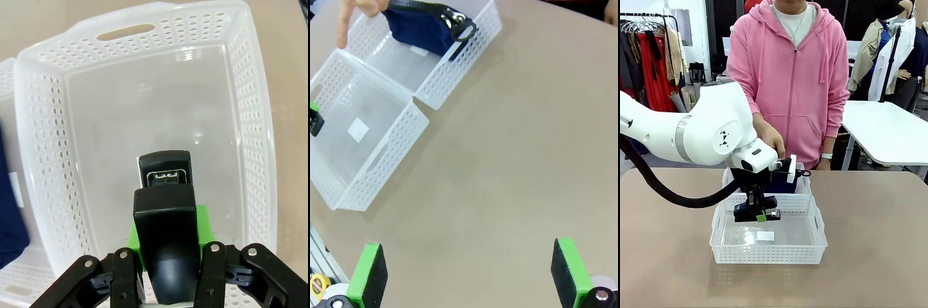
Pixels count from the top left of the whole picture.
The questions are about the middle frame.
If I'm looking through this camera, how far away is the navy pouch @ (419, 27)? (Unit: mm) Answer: 542 millimetres or so.
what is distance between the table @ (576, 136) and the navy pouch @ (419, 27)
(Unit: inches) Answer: 13 inches or so.
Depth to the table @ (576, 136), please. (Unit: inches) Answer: Its depth is about 16 inches.
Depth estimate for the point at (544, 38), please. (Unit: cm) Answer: Estimated at 48 centimetres.
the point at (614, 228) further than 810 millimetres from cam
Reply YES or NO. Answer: NO
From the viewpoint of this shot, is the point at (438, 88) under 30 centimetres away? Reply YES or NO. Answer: NO
